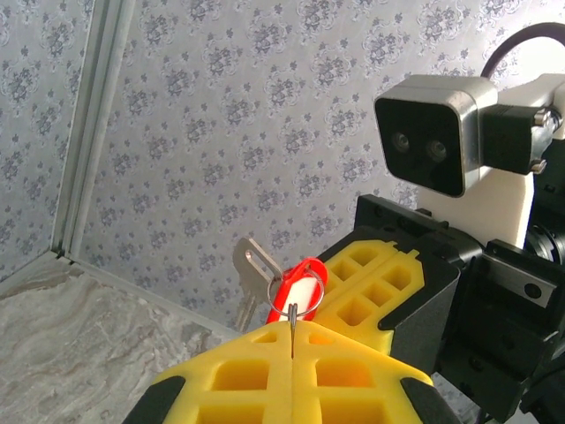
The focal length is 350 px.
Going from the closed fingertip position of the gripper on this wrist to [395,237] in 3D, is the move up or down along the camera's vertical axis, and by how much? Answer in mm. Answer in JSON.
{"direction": "up", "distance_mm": 24}

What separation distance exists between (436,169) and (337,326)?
74mm

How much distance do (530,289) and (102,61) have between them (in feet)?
2.198

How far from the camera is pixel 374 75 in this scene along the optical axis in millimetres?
560

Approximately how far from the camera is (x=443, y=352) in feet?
0.524

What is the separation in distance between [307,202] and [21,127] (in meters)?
0.475

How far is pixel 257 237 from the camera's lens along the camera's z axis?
0.712 m

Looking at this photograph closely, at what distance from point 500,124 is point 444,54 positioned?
19.59 inches

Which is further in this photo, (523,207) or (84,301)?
(84,301)

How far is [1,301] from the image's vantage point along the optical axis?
58.2 cm

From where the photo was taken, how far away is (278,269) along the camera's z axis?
0.377 ft

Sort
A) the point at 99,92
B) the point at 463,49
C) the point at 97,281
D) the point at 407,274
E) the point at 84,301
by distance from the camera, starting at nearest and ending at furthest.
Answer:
the point at 407,274, the point at 463,49, the point at 99,92, the point at 84,301, the point at 97,281

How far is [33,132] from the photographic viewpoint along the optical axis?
539mm

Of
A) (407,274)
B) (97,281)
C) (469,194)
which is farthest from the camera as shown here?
(97,281)

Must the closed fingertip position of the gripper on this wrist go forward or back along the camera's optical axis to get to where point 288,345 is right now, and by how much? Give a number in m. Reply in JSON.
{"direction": "back", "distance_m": 0.017}

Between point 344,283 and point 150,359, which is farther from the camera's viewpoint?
point 150,359

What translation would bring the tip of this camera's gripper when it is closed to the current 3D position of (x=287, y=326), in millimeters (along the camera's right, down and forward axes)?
(-1, -7, -8)

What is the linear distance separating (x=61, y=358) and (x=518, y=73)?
85.0cm

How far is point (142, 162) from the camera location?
2.212 feet

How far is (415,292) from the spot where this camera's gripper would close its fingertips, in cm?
5.8

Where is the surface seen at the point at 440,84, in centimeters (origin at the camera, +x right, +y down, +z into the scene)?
(5.9, -4.9, 13.2)

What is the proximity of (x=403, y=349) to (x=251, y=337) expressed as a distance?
0.234 feet

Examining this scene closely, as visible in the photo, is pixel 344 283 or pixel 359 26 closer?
pixel 344 283

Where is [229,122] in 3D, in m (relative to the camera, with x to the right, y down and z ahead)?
(-0.104, -0.162, 0.621)

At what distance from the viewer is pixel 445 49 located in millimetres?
532

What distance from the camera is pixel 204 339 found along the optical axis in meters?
0.698

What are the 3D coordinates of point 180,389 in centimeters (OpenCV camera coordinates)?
(-1.9, 3.1, 6.0)
